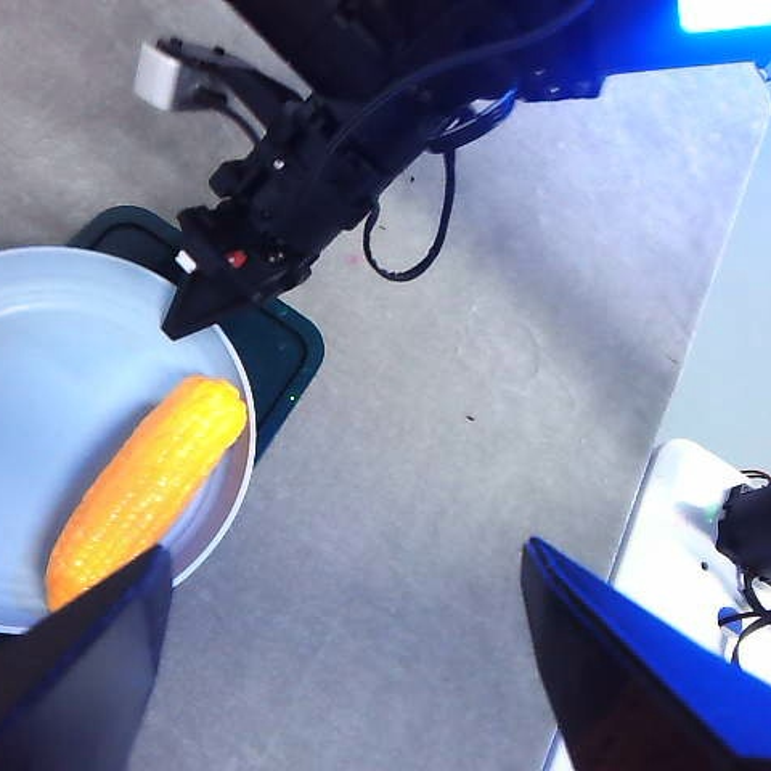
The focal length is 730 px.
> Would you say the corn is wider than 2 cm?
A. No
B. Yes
B.
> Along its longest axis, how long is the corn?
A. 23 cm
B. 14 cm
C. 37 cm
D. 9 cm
B.
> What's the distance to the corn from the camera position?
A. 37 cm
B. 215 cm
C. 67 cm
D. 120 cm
A.
